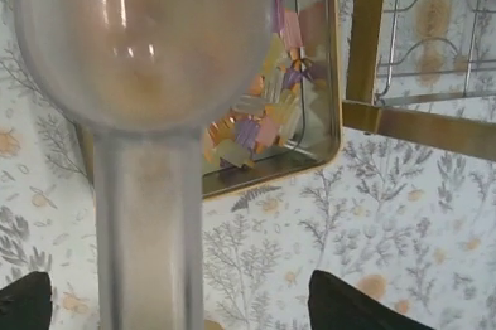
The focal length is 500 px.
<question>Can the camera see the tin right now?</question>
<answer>Yes.</answer>
